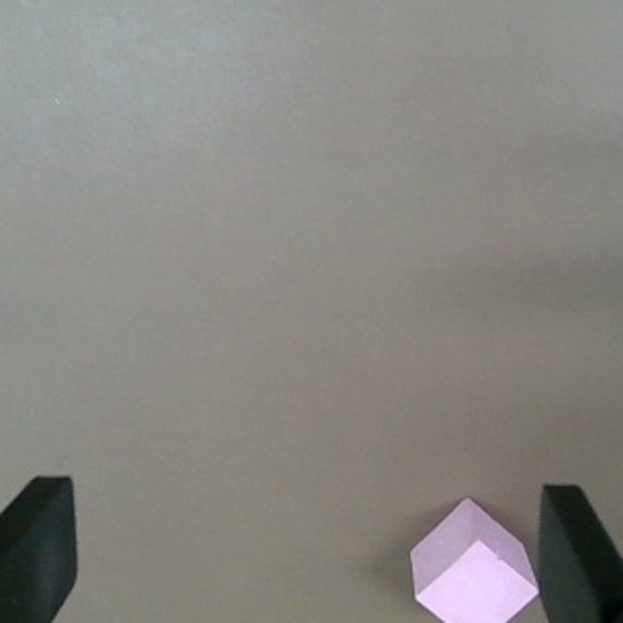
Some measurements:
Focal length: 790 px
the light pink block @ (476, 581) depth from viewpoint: 54.6 cm
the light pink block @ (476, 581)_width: 7.9 cm
